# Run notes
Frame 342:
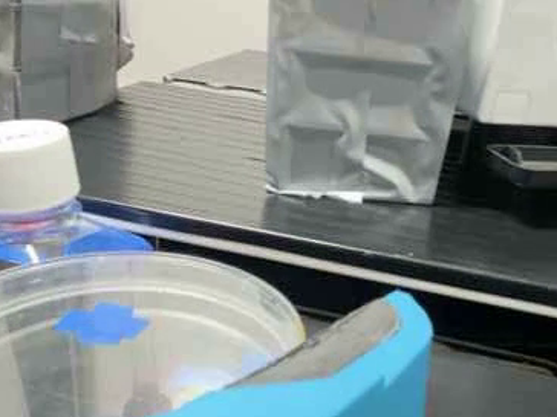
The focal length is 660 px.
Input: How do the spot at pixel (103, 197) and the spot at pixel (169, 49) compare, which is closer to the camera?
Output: the spot at pixel (103, 197)
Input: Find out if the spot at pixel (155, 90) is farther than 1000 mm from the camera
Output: nope
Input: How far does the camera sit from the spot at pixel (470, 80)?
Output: 339 mm
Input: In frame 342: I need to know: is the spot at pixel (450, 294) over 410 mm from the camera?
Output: nope
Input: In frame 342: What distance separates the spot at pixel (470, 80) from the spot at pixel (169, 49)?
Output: 933 mm
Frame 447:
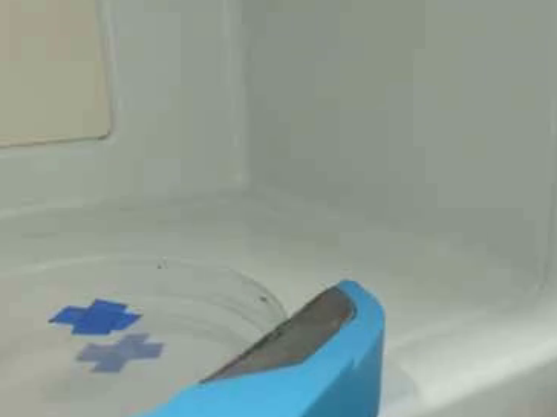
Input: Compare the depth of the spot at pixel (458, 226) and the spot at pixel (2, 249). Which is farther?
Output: the spot at pixel (2, 249)
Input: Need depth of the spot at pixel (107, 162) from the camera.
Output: 399 mm
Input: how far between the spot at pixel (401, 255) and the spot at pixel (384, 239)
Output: 19 mm
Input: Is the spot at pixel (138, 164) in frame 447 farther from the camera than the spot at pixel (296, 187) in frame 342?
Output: yep
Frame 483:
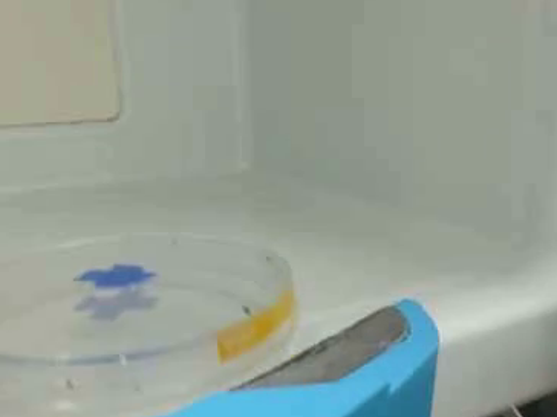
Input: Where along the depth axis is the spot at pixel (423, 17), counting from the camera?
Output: 290 mm
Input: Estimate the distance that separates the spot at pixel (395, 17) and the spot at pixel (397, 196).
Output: 83 mm
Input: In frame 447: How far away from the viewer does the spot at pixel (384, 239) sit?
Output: 319 mm
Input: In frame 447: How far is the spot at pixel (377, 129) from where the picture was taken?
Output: 318 mm
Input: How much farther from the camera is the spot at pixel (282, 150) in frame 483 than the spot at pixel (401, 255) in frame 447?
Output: 113 mm
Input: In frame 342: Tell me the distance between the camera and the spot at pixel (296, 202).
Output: 331 mm
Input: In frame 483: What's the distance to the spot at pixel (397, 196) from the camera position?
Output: 321 mm
